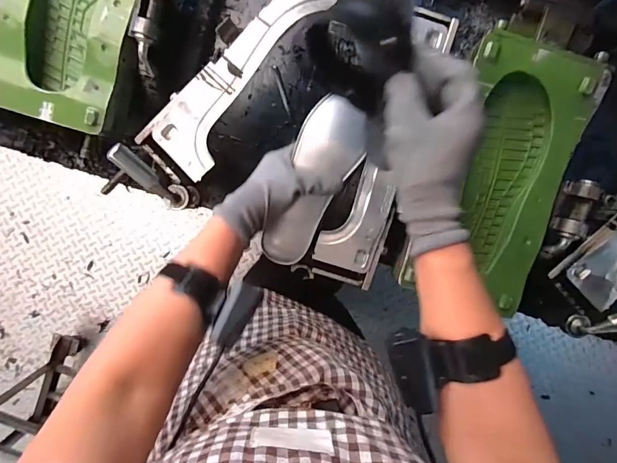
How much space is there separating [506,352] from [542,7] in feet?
1.43

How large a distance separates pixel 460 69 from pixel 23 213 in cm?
154.9

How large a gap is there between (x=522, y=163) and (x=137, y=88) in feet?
1.84

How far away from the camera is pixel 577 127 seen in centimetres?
47.6

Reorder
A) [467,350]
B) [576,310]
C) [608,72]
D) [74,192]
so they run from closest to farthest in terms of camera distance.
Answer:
[467,350] → [608,72] → [576,310] → [74,192]

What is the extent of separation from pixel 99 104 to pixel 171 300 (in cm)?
29.7

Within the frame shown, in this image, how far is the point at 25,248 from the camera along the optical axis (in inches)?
52.34

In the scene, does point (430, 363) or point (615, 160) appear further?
point (615, 160)

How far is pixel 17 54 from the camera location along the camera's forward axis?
47.3 centimetres

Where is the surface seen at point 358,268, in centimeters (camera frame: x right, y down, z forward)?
(6.9, 5.1, 50.9)

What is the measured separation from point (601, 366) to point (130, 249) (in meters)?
1.86

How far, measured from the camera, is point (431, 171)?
12.35 inches

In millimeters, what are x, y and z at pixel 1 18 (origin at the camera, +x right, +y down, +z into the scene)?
(-390, -271, 466)

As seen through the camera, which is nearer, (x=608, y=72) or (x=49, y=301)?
(x=608, y=72)

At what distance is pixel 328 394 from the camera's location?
15.22 inches

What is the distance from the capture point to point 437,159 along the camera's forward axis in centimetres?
31.0

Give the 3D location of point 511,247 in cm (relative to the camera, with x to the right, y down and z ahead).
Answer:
(28.1, 2.3, 50.8)

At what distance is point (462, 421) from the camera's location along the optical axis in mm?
335

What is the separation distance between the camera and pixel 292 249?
49.5 cm

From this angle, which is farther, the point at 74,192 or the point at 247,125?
the point at 74,192

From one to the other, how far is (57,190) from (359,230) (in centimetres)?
127.5

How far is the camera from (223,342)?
37.4cm

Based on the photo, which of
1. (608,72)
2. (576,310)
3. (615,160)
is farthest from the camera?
(615,160)
